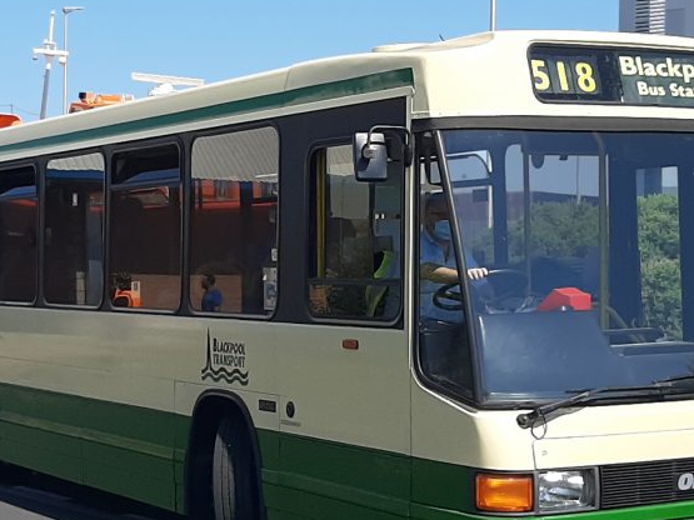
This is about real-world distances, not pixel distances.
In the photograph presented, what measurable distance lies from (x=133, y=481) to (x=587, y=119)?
4.51 meters

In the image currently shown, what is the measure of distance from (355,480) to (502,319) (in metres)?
1.31

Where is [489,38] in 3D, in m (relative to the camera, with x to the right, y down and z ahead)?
(0.70, -1.08, 8.02)

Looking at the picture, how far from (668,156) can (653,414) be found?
140 centimetres

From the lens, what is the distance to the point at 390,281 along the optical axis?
8.05 meters

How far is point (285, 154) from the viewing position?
9.18 m

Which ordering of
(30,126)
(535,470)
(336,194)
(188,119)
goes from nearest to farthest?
(535,470) < (336,194) < (188,119) < (30,126)

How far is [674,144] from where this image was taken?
8195 millimetres

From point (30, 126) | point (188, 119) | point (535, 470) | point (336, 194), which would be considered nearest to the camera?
point (535, 470)

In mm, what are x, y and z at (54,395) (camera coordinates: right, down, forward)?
(-2189, 1016, 12327)

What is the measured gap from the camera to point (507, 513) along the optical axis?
727 cm

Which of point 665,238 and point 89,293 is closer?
point 665,238

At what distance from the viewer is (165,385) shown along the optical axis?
10447mm

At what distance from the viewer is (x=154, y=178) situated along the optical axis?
10.8 metres

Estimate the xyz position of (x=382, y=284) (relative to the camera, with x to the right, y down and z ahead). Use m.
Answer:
(0.17, 0.12, 8.14)

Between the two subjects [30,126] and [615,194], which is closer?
[615,194]

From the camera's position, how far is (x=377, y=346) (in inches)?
321

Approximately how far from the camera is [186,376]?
33.4ft

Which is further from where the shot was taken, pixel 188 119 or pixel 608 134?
pixel 188 119

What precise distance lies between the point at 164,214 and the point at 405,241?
3081 mm

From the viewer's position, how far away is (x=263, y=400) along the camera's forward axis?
928 cm

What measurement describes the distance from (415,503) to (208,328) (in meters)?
2.55

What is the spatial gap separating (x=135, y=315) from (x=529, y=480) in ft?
14.2
